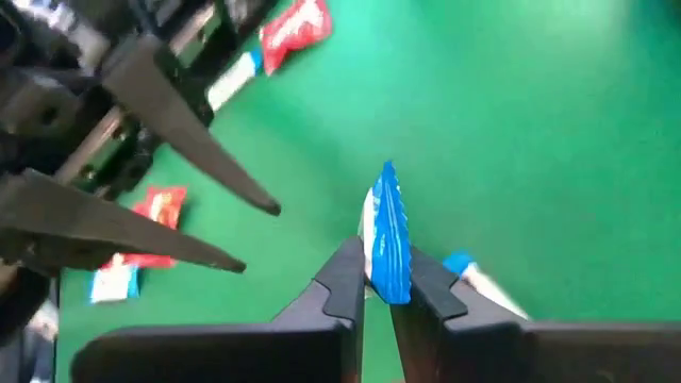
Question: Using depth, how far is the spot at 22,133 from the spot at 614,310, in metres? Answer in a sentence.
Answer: Measured in 3D, the distance from the spot at 22,133 to the spot at 614,310 is 0.242 m.

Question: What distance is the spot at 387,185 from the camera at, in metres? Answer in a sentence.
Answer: The range from the camera to the spot at 387,185 is 0.085 m.

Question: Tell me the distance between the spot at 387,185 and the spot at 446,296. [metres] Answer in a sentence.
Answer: The direct distance between the spot at 387,185 and the spot at 446,296 works out to 0.030 m.

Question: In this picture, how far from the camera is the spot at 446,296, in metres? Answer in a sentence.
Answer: The estimated depth of the spot at 446,296 from the camera is 0.067 m.

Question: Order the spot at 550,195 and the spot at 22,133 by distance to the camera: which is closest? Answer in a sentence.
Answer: Between the spot at 22,133 and the spot at 550,195, the nearer to the camera turns out to be the spot at 22,133.

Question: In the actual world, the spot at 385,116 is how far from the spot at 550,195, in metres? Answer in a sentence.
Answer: The distance from the spot at 385,116 to the spot at 550,195 is 0.125 m.

